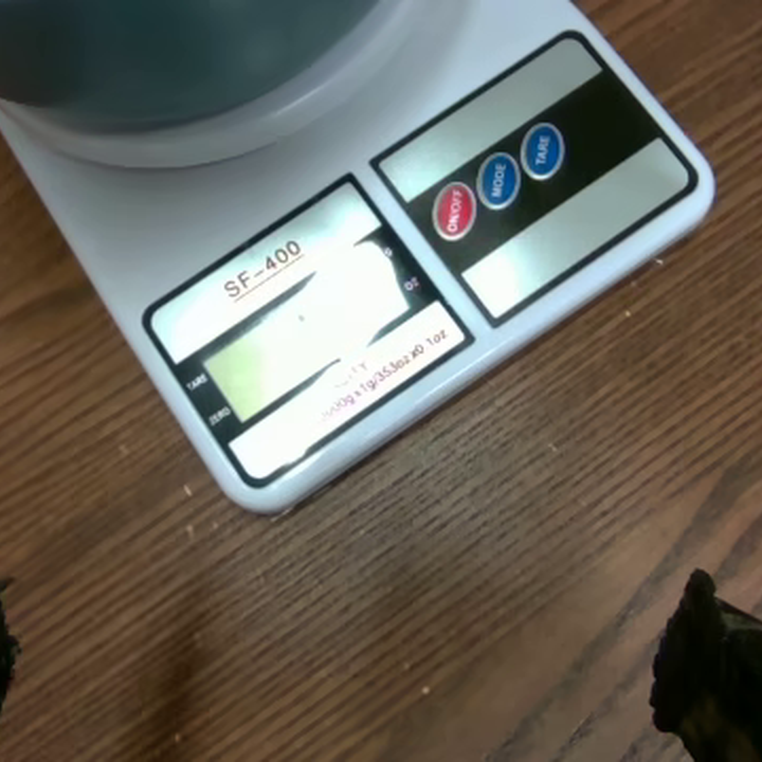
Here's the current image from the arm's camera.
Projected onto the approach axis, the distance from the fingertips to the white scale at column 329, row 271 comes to 4 in.
